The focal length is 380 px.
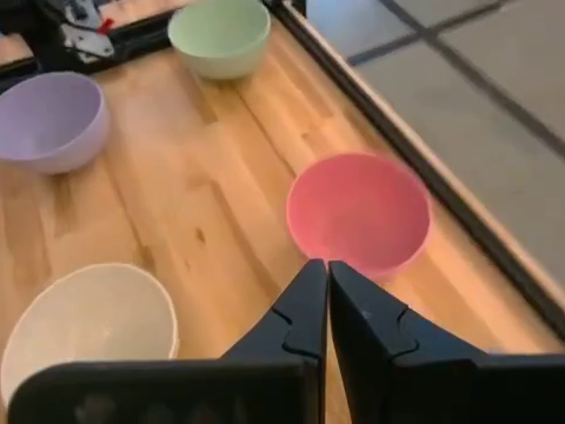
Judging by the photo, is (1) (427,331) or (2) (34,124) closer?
(1) (427,331)

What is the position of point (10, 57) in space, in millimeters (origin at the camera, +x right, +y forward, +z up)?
(-462, 665, 263)

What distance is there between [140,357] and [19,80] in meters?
0.497

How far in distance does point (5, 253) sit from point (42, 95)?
215 mm

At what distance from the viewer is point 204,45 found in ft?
1.993

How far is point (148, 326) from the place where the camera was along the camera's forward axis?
1.303 ft

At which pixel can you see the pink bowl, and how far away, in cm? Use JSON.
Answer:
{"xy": [359, 211], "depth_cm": 45.3}

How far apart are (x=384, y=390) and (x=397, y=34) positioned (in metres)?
2.253

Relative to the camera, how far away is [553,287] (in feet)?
1.297

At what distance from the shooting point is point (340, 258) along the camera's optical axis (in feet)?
1.444

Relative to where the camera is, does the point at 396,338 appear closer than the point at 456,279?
Yes

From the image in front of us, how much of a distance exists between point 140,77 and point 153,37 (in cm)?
8.2

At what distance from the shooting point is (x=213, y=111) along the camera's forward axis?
1.899 feet

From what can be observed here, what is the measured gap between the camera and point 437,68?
1.852m

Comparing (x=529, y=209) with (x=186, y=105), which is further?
(x=529, y=209)

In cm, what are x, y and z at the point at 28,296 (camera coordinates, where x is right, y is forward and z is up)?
(-28.7, 44.5, -9.5)

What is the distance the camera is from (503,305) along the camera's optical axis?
0.400 m

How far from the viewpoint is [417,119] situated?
169.3 centimetres
